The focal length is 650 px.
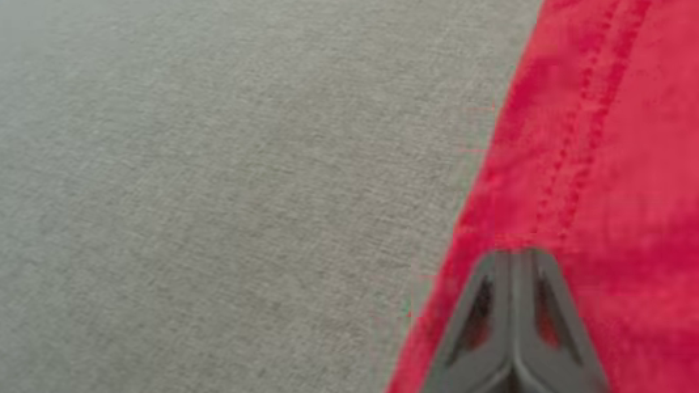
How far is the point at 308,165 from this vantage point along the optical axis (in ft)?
0.659

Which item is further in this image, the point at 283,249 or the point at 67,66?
the point at 67,66

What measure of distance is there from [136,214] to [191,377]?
68 millimetres

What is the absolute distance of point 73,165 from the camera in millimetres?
254

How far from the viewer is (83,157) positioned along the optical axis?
25.4cm

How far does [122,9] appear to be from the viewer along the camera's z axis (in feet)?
1.141

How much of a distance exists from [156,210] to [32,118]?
0.108 meters

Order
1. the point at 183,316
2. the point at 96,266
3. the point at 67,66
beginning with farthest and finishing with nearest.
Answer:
the point at 67,66, the point at 96,266, the point at 183,316

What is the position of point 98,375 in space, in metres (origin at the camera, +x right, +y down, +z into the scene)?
(-0.059, 0.044, 0.181)

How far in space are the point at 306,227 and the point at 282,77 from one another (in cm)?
7.7

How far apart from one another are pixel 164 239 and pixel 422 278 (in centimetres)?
8.4

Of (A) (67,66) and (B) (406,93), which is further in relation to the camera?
(A) (67,66)

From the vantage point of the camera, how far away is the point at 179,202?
0.699ft

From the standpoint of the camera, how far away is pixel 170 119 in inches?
9.81

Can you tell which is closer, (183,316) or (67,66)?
(183,316)

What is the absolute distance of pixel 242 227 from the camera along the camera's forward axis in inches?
7.65

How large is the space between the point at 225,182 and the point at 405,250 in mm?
70

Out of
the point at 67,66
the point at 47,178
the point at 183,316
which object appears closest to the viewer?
the point at 183,316

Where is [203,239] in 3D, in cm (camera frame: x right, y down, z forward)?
(-3.9, 1.2, 19.8)

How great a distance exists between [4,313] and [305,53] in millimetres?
121

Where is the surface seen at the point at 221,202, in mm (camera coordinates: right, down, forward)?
(-35, 2, 205)

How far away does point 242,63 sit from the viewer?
0.260 m

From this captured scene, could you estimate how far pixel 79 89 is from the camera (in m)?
0.295
